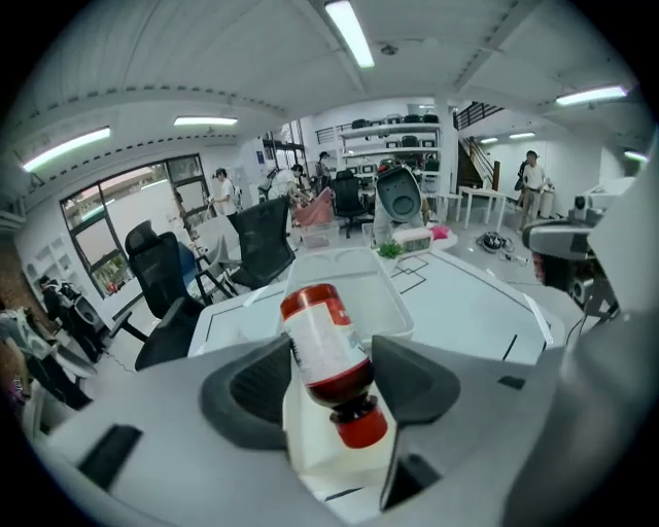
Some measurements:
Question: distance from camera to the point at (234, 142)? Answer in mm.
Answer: approximately 3368 mm

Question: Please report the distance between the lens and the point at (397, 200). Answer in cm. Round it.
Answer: approximately 117 cm

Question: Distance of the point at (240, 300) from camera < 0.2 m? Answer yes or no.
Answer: no

